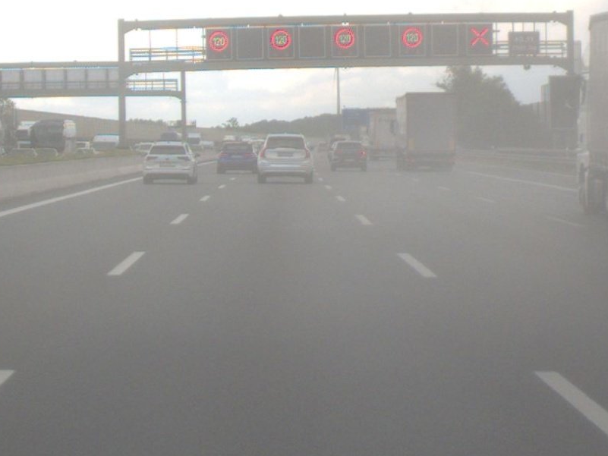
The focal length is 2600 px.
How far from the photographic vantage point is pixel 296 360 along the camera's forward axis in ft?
59.9

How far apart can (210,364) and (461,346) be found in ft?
8.29

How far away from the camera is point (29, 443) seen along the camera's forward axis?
13.2m

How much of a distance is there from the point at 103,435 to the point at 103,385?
104 inches

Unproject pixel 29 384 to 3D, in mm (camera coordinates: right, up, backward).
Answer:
(-1710, -969, -16251)

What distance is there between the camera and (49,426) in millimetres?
14050

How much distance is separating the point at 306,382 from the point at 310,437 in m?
2.89

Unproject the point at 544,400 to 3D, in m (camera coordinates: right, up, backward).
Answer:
(1.44, -1.03, -15.64)

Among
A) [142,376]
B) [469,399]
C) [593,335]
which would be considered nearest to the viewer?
[469,399]

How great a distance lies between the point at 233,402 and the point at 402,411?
1.04m

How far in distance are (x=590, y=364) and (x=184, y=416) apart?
13.8 feet

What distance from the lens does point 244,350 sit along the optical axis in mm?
19001

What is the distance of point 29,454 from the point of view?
499 inches

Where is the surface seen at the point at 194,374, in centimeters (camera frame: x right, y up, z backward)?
(-71, -95, -1699)

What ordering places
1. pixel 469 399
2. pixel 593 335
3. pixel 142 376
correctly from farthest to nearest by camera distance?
pixel 593 335 > pixel 142 376 > pixel 469 399

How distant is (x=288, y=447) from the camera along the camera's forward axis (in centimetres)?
1294

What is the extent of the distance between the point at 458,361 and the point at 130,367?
241 cm

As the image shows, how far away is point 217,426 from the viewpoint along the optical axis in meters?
13.9

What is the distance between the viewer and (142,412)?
14.6 metres

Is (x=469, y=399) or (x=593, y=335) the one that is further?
(x=593, y=335)

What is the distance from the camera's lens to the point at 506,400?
1544 cm

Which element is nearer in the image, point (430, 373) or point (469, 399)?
point (469, 399)

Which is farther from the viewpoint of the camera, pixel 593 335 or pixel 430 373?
pixel 593 335
